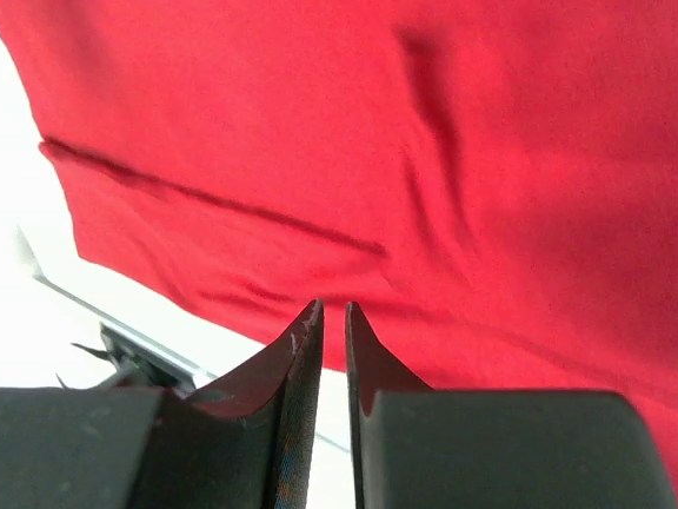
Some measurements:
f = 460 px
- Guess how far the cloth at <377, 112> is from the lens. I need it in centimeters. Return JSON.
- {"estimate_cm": 20.6}
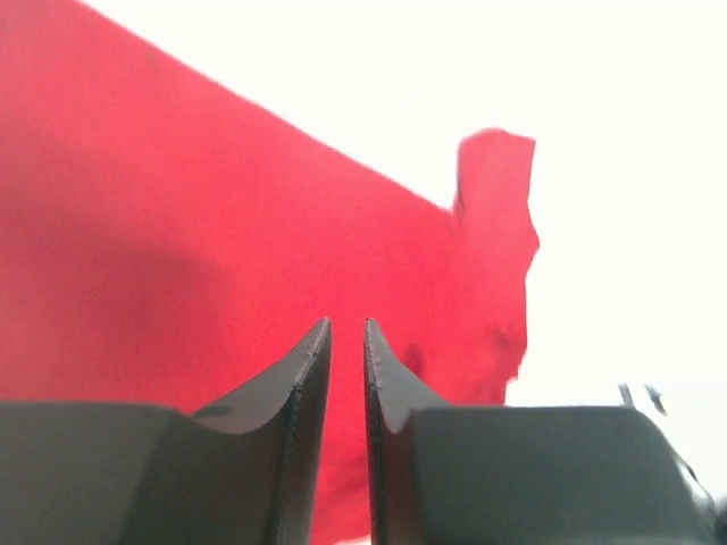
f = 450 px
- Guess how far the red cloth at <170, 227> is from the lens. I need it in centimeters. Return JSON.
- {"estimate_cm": 26.6}
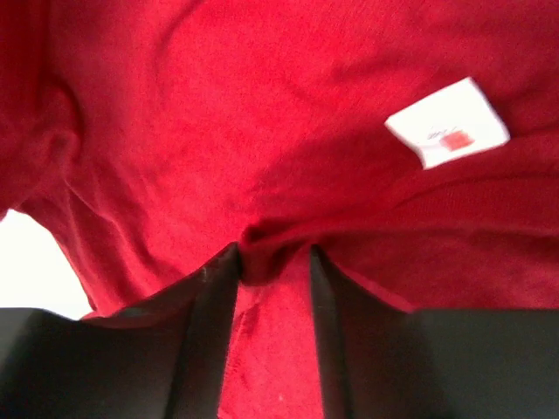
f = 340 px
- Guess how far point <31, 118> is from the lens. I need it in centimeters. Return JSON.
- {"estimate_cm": 17.9}
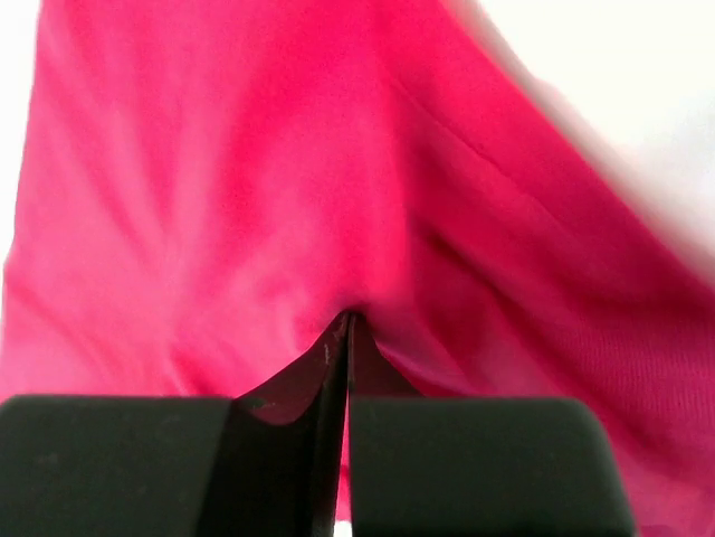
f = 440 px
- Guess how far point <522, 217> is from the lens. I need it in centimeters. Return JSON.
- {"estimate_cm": 11.3}
